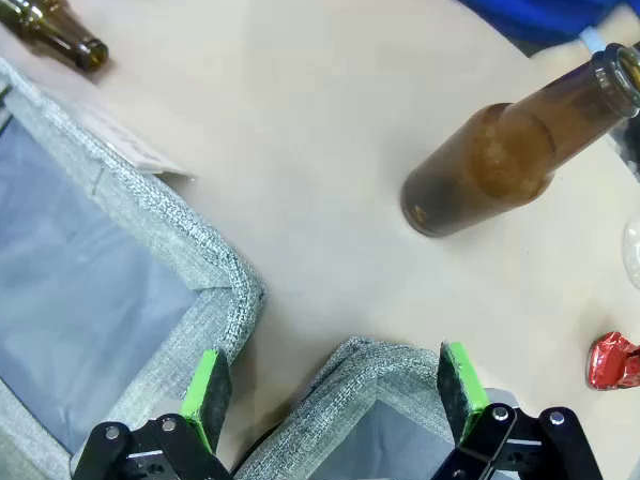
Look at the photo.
Q: For this image, determine the depth of point 249,375. In centimeters, please. Format: JSON
A: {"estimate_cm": 24}
Q: Depth to point 435,450, please. In centimeters, please. Format: JSON
A: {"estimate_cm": 24}
Q: I'd like to know the distance between point 115,288 and point 604,158. In centimeters, please. Format: JSON
A: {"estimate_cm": 44}
Q: Tell me how far it is between point 501,80 and point 163,330. In centimeters, please. Format: JSON
A: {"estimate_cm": 34}
Q: Looking at this photo, what's the depth of point 115,288 (centimeters)? Format: JSON
A: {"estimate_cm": 23}
Q: From this vantage point, how far off is point 501,80 (centimeters)? Format: JSON
A: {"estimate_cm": 31}
